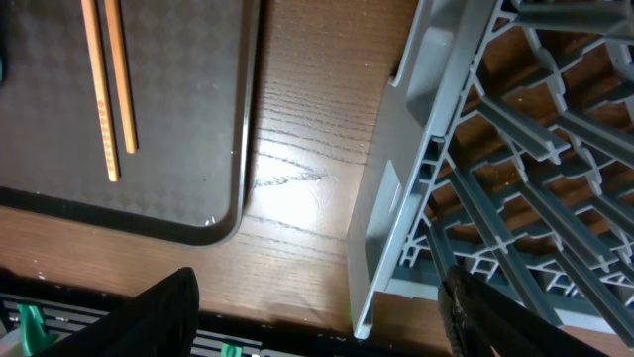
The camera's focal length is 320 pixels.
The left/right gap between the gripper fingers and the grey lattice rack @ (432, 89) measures 5.0 cm right.
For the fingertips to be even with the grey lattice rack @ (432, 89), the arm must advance 6.8 cm.
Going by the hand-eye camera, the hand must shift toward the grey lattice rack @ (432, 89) up.
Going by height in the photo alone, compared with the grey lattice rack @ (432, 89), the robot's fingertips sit lower.
